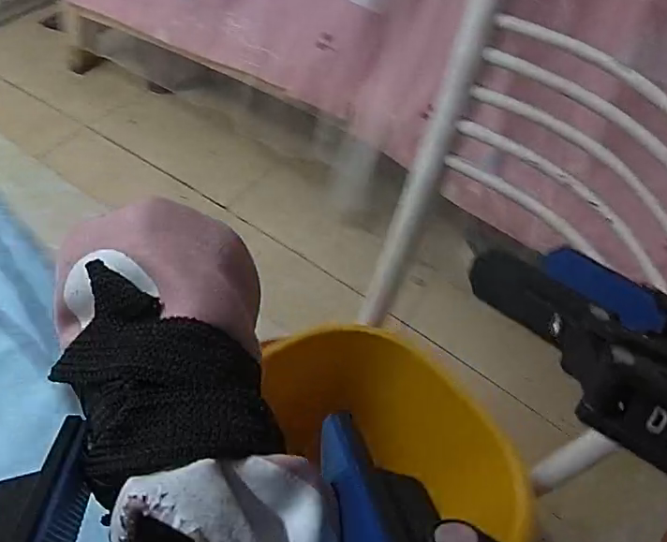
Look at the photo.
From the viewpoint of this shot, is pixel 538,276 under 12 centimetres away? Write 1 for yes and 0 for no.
0
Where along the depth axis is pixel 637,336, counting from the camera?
15.0 centimetres
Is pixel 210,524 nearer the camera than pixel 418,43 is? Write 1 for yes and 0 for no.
1
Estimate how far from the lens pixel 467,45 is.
45.7 centimetres
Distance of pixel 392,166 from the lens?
128.5 centimetres
